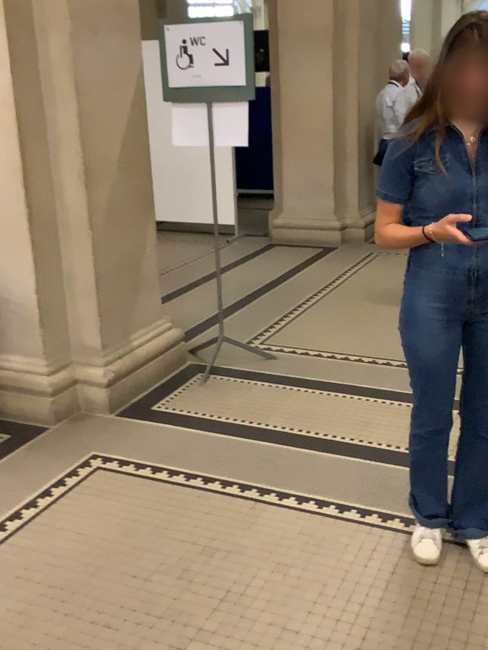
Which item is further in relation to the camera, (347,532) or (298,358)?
(298,358)

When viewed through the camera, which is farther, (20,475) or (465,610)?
(20,475)

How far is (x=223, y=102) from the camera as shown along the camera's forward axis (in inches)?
150

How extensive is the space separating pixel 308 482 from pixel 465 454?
0.73 metres

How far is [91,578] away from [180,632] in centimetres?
40

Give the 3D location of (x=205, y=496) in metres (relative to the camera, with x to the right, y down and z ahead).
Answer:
(-0.14, 0.64, 2.87)

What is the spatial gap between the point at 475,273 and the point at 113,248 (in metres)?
2.07

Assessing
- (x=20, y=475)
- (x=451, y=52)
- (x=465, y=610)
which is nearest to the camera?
(x=451, y=52)

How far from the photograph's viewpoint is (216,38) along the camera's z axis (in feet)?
12.2

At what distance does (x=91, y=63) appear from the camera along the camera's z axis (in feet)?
11.1

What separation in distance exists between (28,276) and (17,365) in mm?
427

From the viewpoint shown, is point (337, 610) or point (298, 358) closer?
point (337, 610)

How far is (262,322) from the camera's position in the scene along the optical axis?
474 centimetres

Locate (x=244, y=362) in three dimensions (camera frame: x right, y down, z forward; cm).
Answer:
(1, 20, 417)

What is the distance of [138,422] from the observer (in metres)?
3.50

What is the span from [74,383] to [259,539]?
4.66 ft

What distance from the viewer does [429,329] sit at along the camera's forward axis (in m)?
2.18

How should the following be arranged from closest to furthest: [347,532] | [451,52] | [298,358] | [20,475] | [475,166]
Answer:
[451,52] → [475,166] → [347,532] → [20,475] → [298,358]

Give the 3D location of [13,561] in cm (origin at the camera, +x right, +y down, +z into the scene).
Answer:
(-75, 76, 254)

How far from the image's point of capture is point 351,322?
15.4ft

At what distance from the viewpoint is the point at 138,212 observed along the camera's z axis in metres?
3.82

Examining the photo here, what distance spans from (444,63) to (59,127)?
1894 millimetres

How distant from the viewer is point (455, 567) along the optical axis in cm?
239
